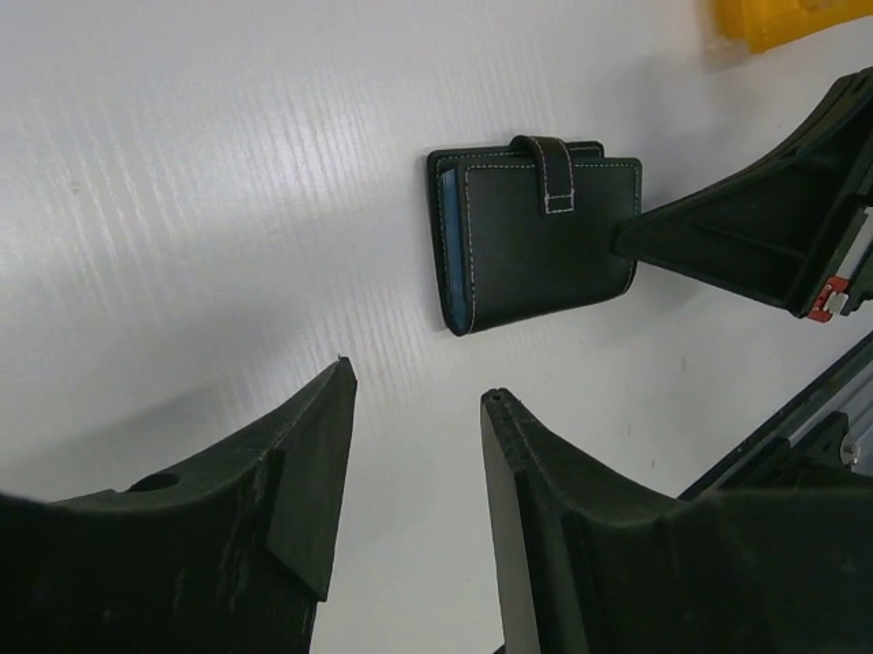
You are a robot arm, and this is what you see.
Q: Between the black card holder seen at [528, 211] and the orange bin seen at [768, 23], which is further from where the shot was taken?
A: orange bin
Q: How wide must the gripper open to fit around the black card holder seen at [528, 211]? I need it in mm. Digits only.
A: 79
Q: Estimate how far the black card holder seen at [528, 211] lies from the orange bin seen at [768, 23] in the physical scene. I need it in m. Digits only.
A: 0.205
